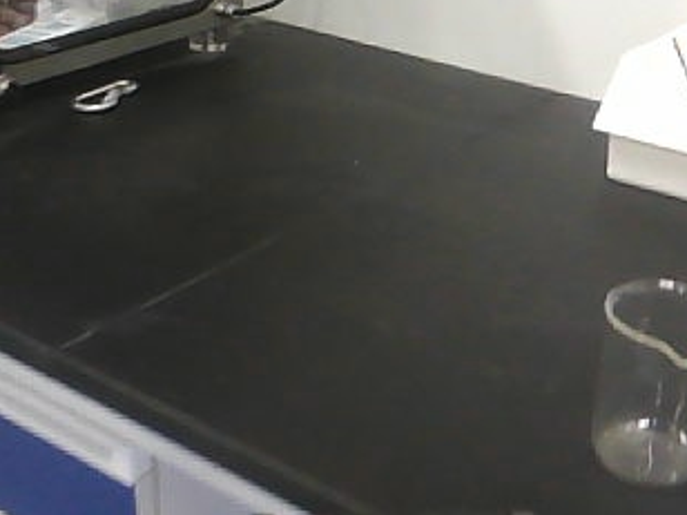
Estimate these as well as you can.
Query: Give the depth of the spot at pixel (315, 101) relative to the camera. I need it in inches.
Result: approx. 47.2 inches
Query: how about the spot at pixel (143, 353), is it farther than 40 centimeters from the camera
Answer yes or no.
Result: yes
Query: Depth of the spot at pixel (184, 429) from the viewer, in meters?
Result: approx. 0.668 meters
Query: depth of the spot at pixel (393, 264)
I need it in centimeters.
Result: approx. 85.5 centimeters
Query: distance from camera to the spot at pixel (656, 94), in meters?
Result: approx. 1.032 meters
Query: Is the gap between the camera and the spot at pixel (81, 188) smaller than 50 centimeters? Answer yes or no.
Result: no
